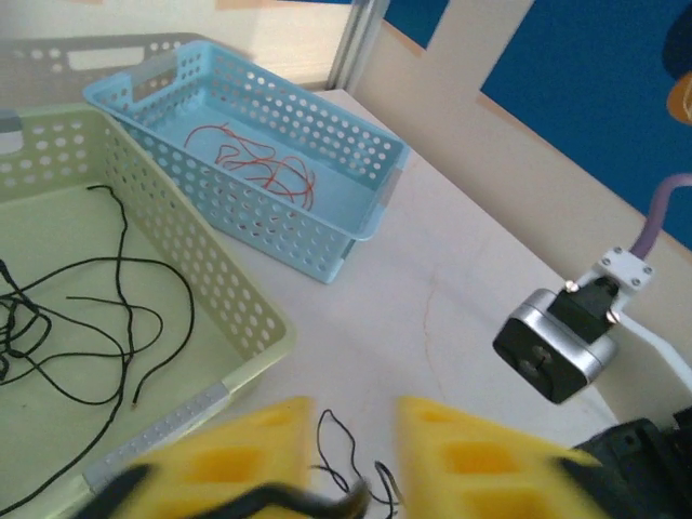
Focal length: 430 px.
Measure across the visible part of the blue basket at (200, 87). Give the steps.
True span ≈ 29.5 cm
Edge pixels: (105, 79), (380, 220)
Apparent span = √((380 − 105)² + (220 − 79)²) = 309 px
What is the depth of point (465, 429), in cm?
7.4
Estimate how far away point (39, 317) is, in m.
0.32
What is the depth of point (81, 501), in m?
0.20
